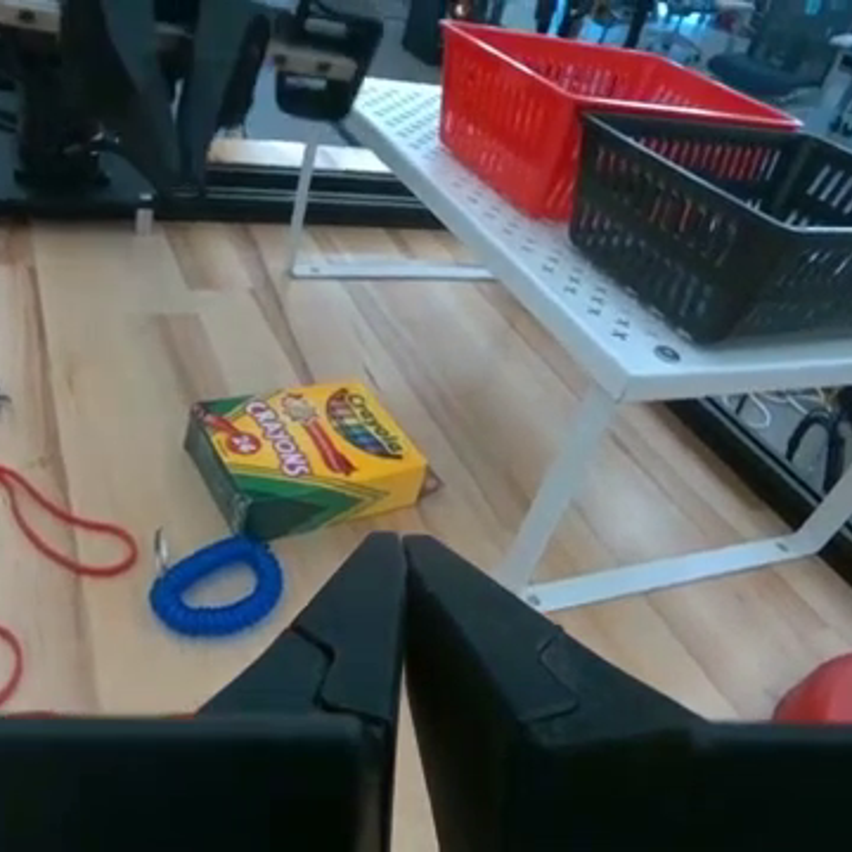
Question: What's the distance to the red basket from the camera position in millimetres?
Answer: The distance from the camera to the red basket is 325 mm.

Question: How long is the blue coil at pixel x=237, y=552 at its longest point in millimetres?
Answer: Based on the photo, the length of the blue coil at pixel x=237, y=552 is estimated at 54 mm.

